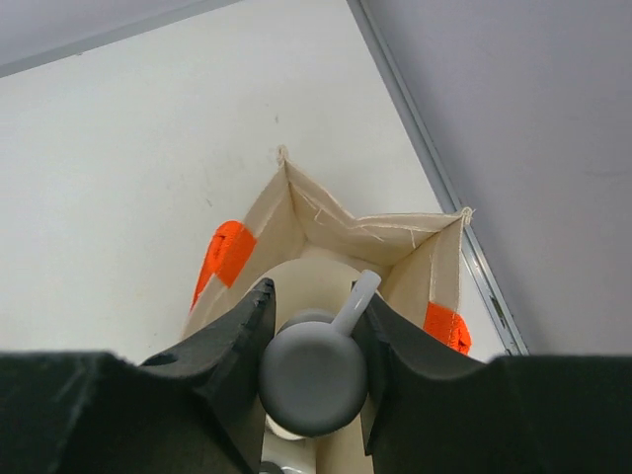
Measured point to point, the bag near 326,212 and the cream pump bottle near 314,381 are 19.3 cm apart.
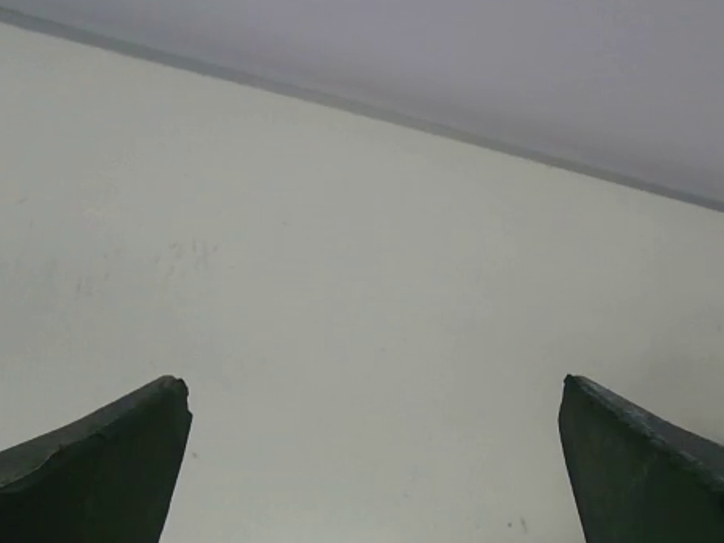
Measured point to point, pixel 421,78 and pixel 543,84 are 14.7 cm apart.
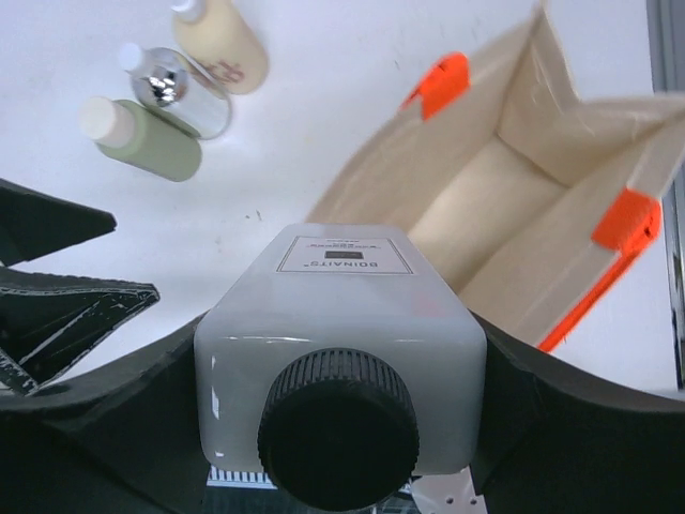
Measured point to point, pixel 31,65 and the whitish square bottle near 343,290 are 77.2 cm apart.
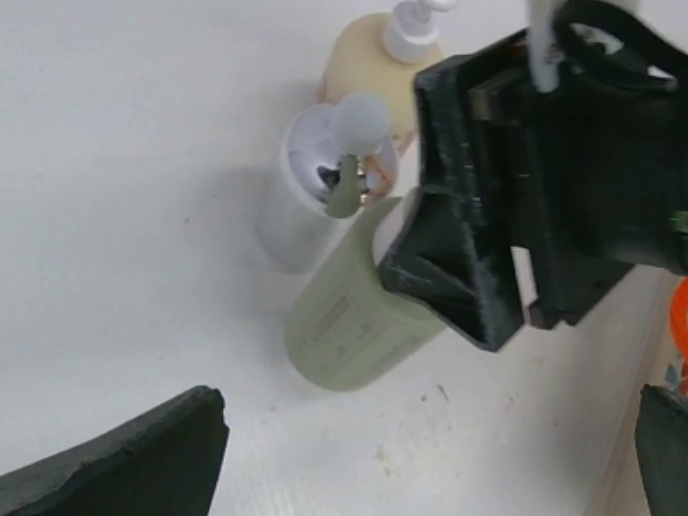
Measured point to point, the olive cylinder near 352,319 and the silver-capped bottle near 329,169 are 10.4 cm apart.
